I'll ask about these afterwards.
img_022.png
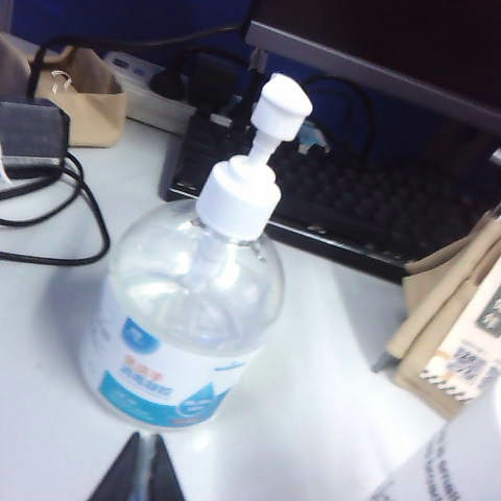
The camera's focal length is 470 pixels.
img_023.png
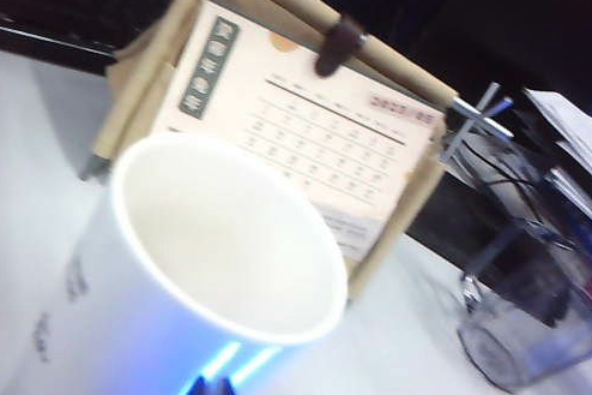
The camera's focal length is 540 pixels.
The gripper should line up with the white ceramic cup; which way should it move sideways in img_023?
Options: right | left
left

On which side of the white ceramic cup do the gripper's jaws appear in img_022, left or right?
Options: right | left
left

